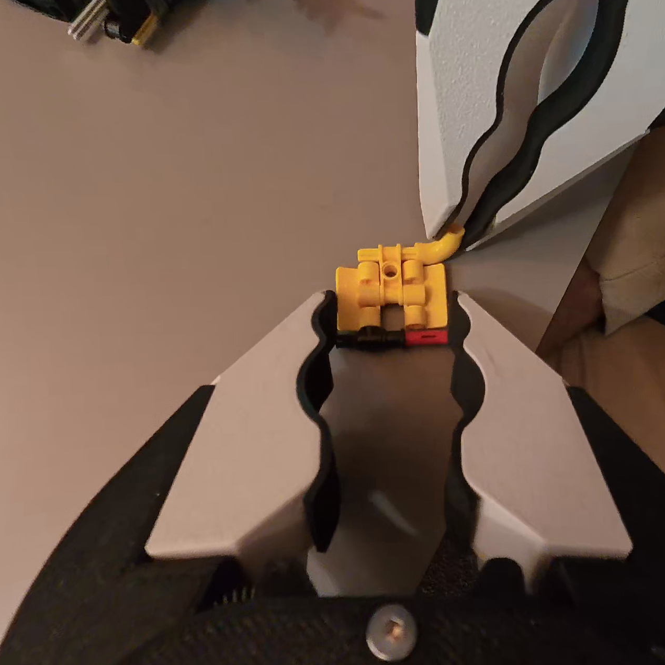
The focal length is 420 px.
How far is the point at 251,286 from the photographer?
16.4 centimetres

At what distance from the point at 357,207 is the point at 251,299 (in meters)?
0.054

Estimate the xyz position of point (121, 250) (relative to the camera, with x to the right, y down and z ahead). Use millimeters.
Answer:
(-76, -31, 176)

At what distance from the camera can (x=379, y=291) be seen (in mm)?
147

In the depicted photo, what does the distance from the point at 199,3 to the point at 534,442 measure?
24.1 centimetres

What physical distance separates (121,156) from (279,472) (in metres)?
0.165

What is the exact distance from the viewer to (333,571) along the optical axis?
5.10 inches

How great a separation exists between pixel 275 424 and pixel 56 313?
0.122m

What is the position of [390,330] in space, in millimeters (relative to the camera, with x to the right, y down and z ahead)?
(22, 0, 145)

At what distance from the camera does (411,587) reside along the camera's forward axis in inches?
4.88

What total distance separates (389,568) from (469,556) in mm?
27

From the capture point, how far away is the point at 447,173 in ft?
0.387

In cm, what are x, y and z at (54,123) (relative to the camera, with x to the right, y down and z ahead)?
(-11.1, -8.6, 19.9)

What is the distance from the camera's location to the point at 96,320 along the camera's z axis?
0.167 m

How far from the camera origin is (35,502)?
0.491 feet

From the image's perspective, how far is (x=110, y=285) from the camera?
0.171 m

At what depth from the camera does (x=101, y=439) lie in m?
0.153
